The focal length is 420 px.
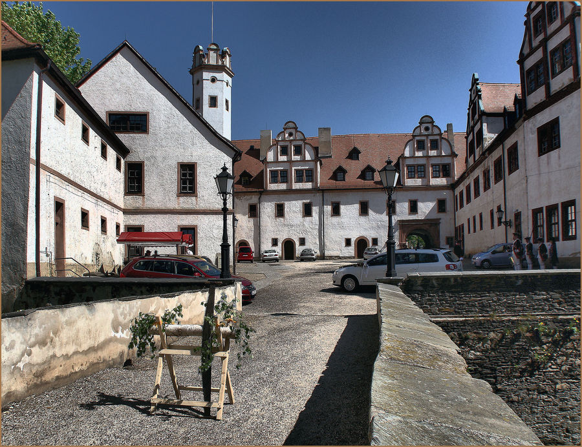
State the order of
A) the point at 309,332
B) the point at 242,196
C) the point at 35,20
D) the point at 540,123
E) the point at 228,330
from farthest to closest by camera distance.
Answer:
the point at 242,196, the point at 35,20, the point at 540,123, the point at 309,332, the point at 228,330

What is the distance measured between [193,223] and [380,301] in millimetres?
19185

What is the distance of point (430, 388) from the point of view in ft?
9.95

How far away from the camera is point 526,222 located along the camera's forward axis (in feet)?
71.6

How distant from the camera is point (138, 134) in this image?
25.2m

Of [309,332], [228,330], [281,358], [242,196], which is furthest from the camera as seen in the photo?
[242,196]

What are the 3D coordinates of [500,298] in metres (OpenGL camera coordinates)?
(5.74, -2.06, -11.61)

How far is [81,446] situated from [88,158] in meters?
18.0

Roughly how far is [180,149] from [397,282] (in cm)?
1775

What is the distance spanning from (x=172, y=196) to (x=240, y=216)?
62.3ft

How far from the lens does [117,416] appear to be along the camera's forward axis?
13.3 ft

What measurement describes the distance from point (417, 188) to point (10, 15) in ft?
118

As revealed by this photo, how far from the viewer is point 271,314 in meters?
11.3

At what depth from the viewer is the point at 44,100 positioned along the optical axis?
48.3 ft

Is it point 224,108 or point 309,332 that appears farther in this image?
point 224,108

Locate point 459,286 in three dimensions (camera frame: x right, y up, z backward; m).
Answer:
(4.62, -1.73, -11.65)

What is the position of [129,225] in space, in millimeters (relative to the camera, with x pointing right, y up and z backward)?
(-9660, -135, -25312)

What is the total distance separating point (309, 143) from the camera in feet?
148

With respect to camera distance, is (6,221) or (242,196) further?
(242,196)

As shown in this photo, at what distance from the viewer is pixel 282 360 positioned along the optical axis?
6328mm

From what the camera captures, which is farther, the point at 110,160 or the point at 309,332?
the point at 110,160

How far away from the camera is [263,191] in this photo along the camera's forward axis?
44.1 meters

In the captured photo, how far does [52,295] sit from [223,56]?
90.7 ft
